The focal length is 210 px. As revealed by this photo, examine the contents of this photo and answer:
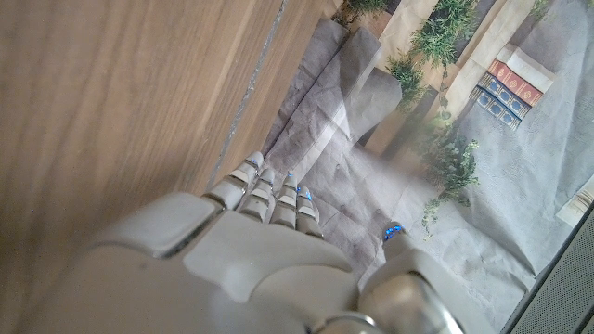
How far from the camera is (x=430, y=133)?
1.668 feet

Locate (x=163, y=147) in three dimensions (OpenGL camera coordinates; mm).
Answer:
(-110, 20, -168)

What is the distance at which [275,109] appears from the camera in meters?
0.48

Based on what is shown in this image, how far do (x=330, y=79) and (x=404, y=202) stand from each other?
0.37 m

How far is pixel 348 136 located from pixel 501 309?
2.020ft

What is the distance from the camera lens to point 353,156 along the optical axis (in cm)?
55.7

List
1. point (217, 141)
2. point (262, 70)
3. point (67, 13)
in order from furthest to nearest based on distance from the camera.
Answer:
point (262, 70) > point (217, 141) > point (67, 13)

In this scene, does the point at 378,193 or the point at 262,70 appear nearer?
the point at 262,70

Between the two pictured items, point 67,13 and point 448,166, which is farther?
point 448,166

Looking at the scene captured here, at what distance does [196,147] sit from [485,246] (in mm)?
748

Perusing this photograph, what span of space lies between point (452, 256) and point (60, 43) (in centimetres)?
76.3

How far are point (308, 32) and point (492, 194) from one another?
58.1cm

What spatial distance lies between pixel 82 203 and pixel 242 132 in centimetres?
23.0

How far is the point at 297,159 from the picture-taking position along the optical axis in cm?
54.5

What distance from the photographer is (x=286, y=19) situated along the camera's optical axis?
29.6 centimetres

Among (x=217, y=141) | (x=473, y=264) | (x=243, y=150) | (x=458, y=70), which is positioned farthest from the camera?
(x=473, y=264)

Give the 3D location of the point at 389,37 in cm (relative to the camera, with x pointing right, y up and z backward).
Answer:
(20.7, 29.5, -48.5)

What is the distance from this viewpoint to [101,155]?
118 mm

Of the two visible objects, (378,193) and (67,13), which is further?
(378,193)

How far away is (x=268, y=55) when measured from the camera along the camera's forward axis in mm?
292

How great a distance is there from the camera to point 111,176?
0.433ft

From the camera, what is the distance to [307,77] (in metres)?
0.53

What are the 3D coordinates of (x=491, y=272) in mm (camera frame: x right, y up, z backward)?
(527, -250, -573)
